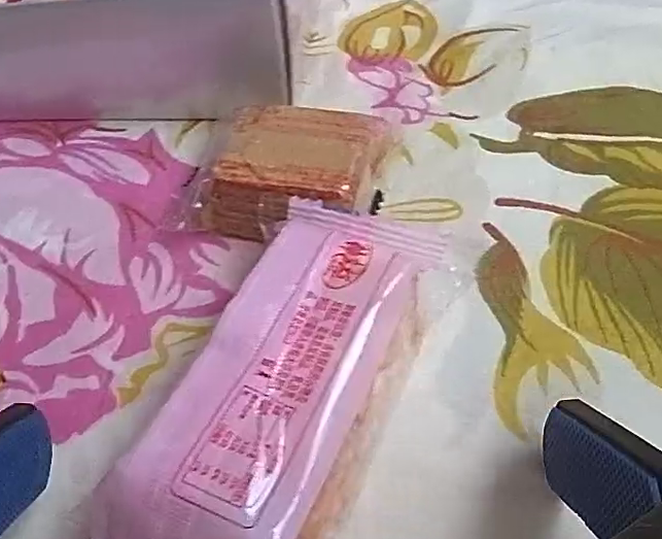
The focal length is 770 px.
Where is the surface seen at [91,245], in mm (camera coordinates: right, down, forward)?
(-66, -6, 205)

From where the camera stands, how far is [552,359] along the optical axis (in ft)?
0.574

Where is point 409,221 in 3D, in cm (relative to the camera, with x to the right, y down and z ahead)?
(2.1, -1.3, 20.7)

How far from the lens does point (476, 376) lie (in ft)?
0.568

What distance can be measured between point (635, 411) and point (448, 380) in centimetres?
4.4

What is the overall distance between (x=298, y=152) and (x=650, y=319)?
3.95 inches

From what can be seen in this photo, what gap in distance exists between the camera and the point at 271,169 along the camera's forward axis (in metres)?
0.193

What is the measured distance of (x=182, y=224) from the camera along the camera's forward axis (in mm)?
209

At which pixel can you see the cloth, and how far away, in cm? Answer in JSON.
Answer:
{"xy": [659, 28], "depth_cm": 27.4}

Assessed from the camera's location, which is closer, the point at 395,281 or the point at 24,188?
the point at 395,281

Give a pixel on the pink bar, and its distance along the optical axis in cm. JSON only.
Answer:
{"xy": [278, 399], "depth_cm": 14.0}

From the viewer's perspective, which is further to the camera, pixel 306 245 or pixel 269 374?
pixel 306 245

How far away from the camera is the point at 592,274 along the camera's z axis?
0.630ft

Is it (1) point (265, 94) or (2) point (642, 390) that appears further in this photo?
(1) point (265, 94)

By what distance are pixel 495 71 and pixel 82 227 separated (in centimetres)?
14.6

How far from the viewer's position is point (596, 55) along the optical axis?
0.850 ft

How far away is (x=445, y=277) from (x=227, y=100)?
91mm

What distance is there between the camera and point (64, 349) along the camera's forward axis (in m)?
0.181

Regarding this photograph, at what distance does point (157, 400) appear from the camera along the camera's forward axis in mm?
170
